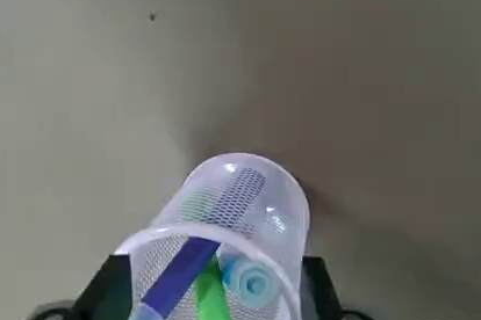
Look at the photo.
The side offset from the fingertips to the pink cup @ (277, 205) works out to 25mm right.
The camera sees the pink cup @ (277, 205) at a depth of 221mm.
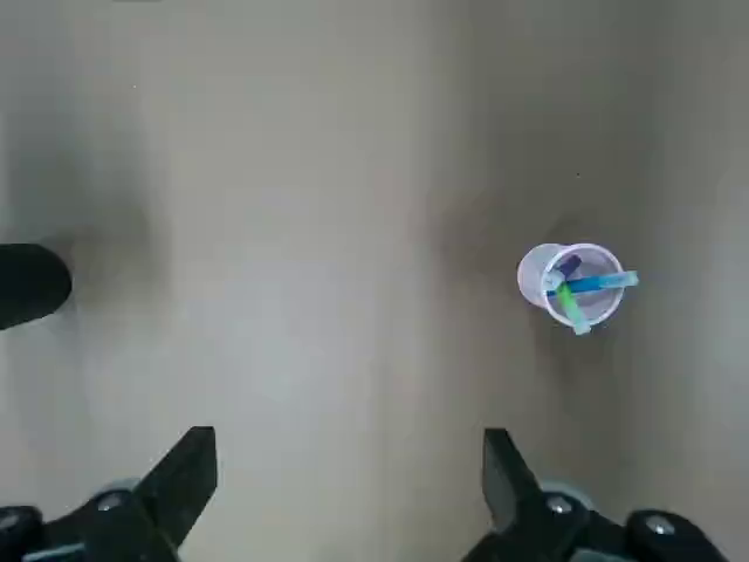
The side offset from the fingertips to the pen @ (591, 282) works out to 239mm right.
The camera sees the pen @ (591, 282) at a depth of 498mm.
